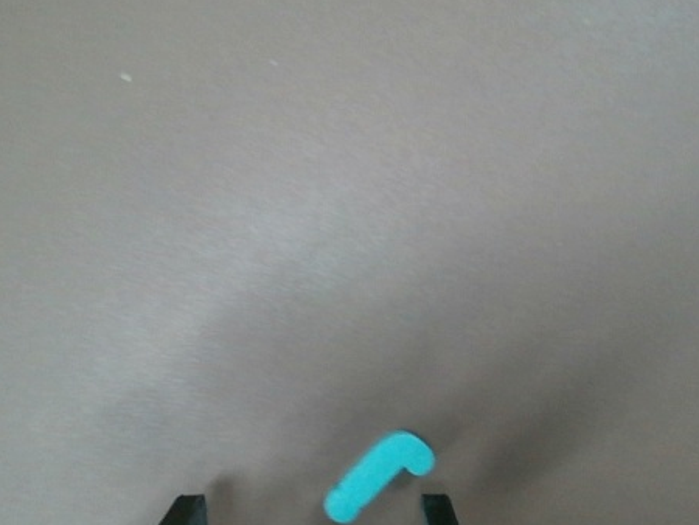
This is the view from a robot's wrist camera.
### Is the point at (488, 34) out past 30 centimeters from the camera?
No.

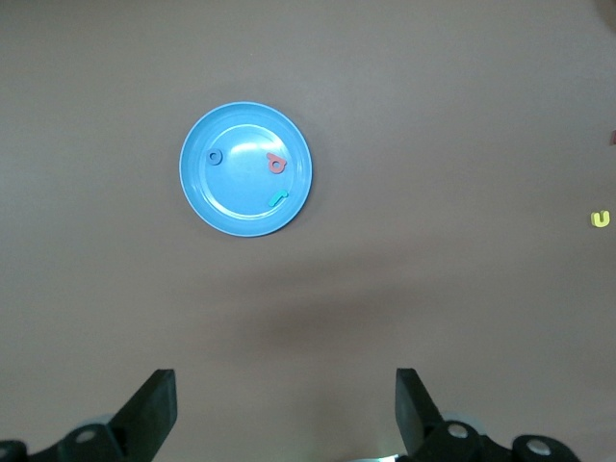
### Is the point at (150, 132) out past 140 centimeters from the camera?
No.

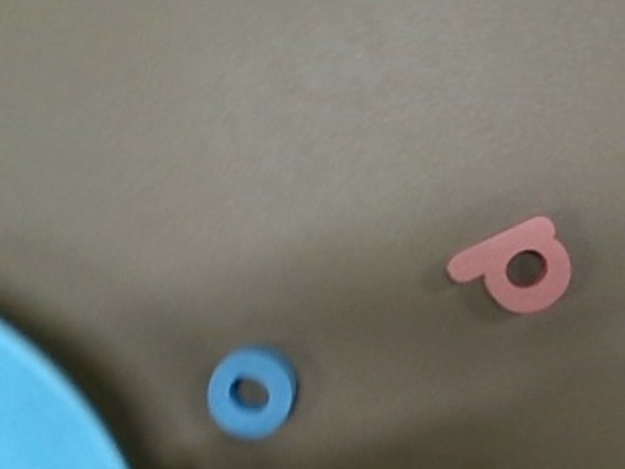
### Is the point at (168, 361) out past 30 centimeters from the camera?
No.

